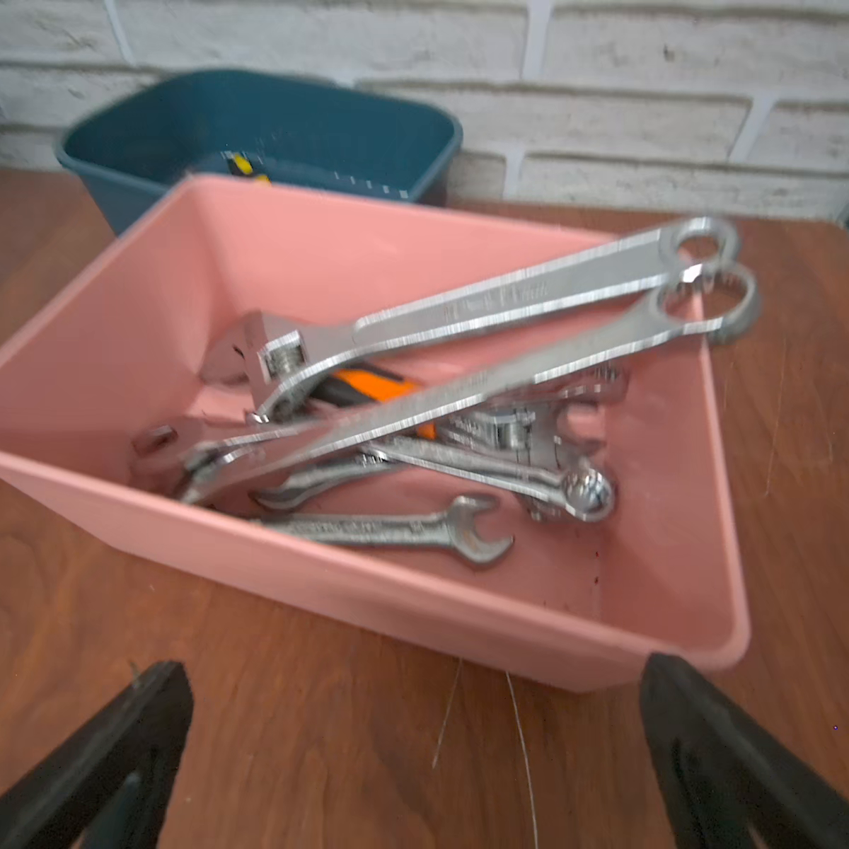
- Could you say whether the long adjustable wrench seen at <497, 301> or the small open-end wrench seen at <393, 530> is closer to the end effector tips? Answer in a sentence.
- If you compare the long adjustable wrench seen at <497, 301> and the small open-end wrench seen at <393, 530>, the one nearest the gripper jaws is the small open-end wrench.
- How far should you strafe to line up with the dark blue tub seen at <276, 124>? Give it in cm. Answer in a sentence.
- Taken left-right from the claw, the dark blue tub is located 12.8 centimetres to the left.
- how far is the dark blue tub in front of gripper along the direction its pointing
Give it in cm. Answer in a sentence.
- The remaining forward travel before the fingers are even with the dark blue tub is 39.1 centimetres.
